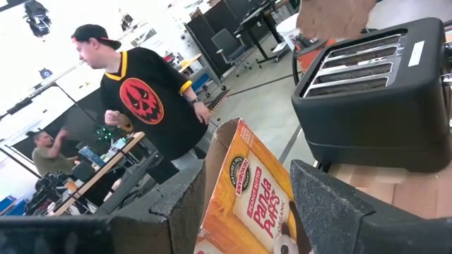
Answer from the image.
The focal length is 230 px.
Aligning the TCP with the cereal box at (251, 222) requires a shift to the right.
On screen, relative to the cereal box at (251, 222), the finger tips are higher.
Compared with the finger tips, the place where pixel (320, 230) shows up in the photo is lower.
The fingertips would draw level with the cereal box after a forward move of 9 cm.
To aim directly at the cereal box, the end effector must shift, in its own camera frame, down.
